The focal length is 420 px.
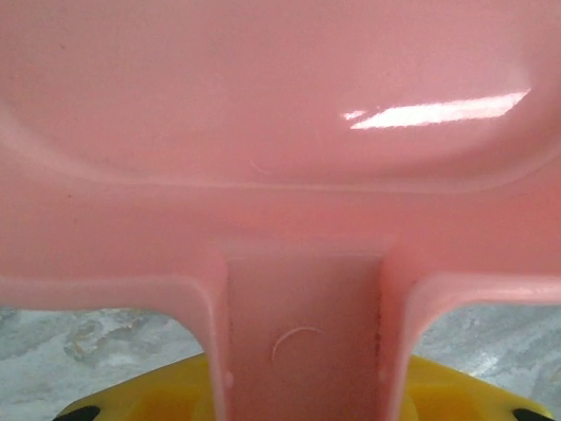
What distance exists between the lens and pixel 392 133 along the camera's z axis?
79mm

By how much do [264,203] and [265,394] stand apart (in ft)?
0.102

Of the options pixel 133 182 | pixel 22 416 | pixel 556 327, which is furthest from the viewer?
pixel 556 327

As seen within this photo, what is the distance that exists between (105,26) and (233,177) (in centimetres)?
3.5

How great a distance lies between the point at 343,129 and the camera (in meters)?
0.079

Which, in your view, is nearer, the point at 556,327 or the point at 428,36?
the point at 428,36

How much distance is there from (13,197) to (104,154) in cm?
1.8

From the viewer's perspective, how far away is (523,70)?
0.075m

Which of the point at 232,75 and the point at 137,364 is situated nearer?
the point at 232,75

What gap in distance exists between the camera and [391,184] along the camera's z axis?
0.262 feet

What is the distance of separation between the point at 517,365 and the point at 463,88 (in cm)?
34.5

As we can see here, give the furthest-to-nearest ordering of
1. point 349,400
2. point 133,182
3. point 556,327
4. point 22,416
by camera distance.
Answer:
point 556,327 → point 22,416 → point 133,182 → point 349,400

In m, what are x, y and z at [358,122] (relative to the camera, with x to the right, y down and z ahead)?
(0.015, -0.017, 0.079)

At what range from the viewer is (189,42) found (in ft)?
0.251

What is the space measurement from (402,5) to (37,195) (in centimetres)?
7.2

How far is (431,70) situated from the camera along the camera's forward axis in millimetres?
76

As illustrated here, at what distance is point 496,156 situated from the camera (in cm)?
7.7

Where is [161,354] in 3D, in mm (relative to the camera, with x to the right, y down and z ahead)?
(-85, 104, 300)

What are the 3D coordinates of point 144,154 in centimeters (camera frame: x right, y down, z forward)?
(-2.7, -1.1, 8.3)

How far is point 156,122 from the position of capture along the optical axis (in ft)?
0.265

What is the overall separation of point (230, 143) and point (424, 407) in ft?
0.191

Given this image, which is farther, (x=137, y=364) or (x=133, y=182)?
(x=137, y=364)

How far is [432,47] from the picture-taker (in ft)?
0.245
